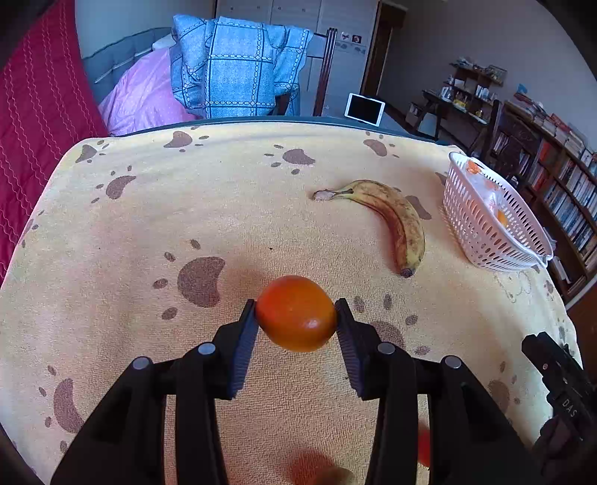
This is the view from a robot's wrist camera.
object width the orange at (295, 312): 39 millimetres.
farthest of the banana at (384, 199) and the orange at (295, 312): The banana.
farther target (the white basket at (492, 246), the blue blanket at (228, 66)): The blue blanket.
